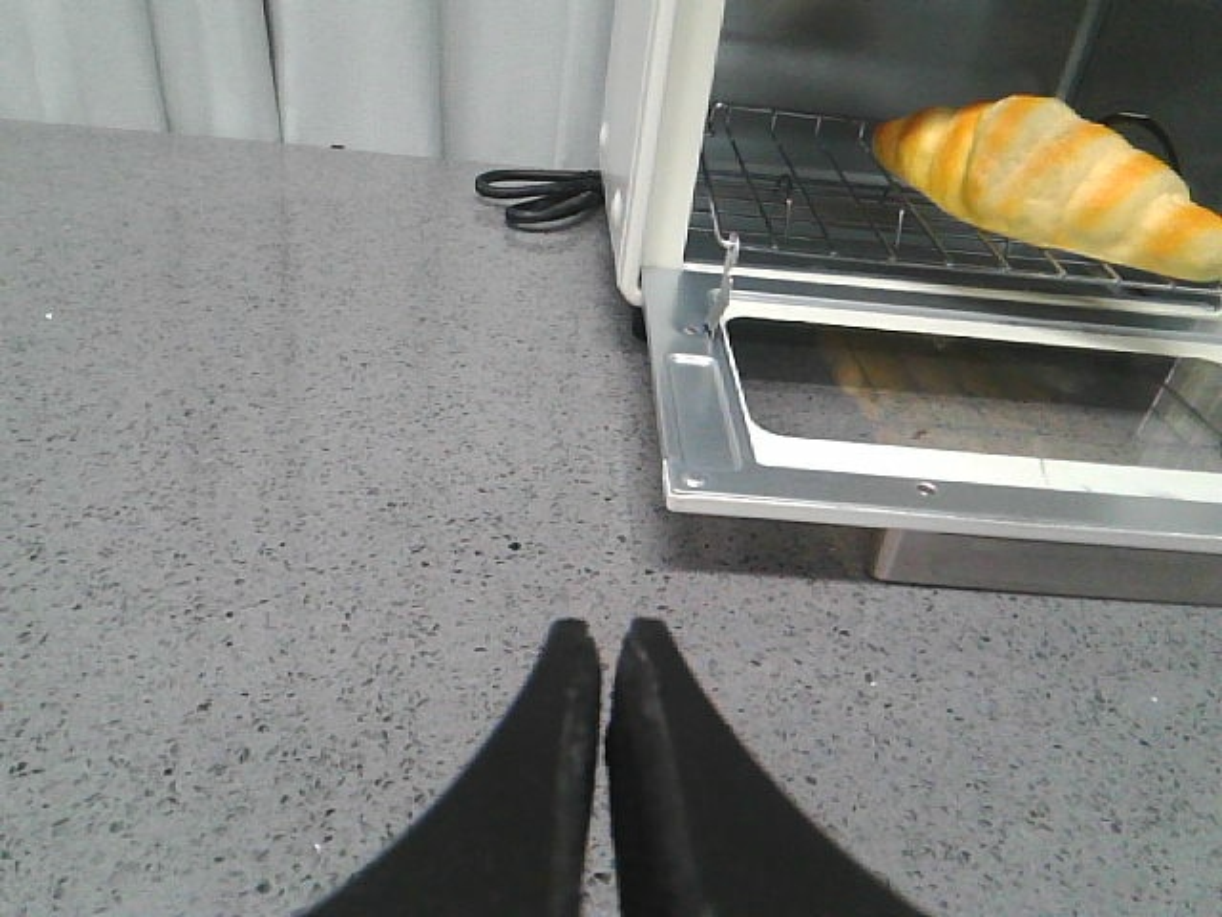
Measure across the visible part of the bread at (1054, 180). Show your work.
Real size ≈ 5.2 cm
Opposite edges: (1035, 245), (1075, 115)
Size in pixels = √((1075 - 1035)² + (245 - 115)²) = 136 px
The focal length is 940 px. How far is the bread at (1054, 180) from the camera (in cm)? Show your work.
Distance = focal length × real size / size in pixels = 940 × 5.2 / 136 = 35.9 cm
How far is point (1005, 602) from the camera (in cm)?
31.6
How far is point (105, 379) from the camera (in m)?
0.370
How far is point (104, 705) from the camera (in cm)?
24.2
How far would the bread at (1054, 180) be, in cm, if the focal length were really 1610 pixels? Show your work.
Distance = focal length × real size / size in pixels = 1610 × 5.2 / 136 = 61.6 cm
